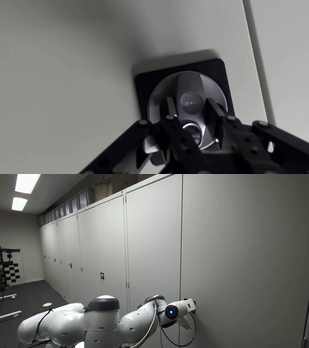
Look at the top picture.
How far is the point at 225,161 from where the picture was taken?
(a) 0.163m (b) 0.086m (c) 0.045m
(b) 0.086m
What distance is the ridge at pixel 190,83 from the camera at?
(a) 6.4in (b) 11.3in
(a) 6.4in
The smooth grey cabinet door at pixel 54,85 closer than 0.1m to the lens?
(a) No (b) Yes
(a) No
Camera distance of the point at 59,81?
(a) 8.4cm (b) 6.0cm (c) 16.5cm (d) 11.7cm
(c) 16.5cm
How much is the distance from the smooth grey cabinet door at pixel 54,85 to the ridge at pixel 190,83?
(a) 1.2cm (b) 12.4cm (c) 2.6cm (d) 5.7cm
(b) 12.4cm
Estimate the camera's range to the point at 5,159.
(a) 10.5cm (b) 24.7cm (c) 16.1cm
(c) 16.1cm
